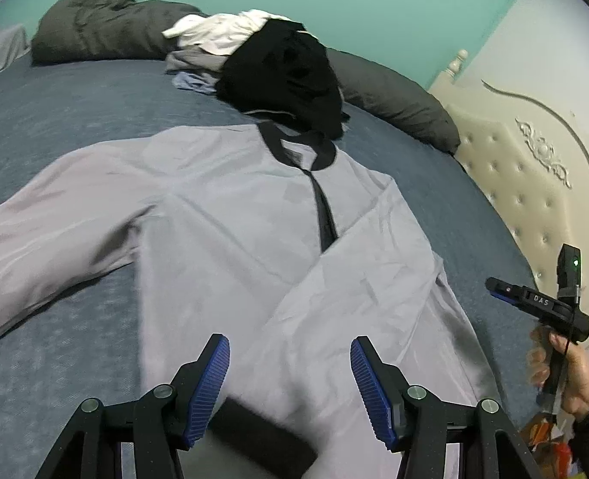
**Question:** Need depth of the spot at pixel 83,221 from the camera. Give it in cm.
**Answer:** 20 centimetres.

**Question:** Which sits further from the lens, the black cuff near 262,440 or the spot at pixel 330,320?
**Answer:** The spot at pixel 330,320.

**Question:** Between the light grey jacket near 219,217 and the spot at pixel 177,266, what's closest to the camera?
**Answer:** The spot at pixel 177,266.

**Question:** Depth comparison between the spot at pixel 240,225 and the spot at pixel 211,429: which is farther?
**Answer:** The spot at pixel 240,225.

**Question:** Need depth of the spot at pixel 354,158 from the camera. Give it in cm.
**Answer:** 61 centimetres.

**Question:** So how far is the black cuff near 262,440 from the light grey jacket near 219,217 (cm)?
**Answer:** 24 centimetres.

